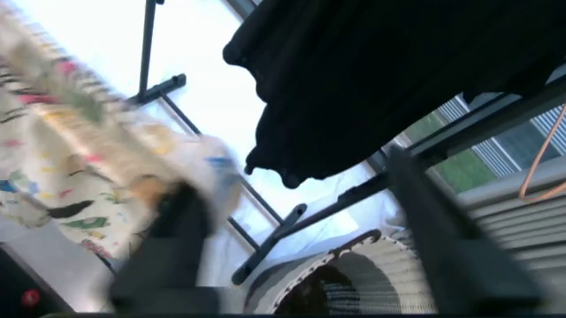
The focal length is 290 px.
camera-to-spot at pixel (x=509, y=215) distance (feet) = 4
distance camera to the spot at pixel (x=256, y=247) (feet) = 3
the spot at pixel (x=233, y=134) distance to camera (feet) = 4
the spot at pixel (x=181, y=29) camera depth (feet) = 4
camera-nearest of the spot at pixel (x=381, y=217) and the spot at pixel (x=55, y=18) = spot at pixel (x=55, y=18)
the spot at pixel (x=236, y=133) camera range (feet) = 4
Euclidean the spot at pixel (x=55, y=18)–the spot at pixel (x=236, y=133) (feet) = 3
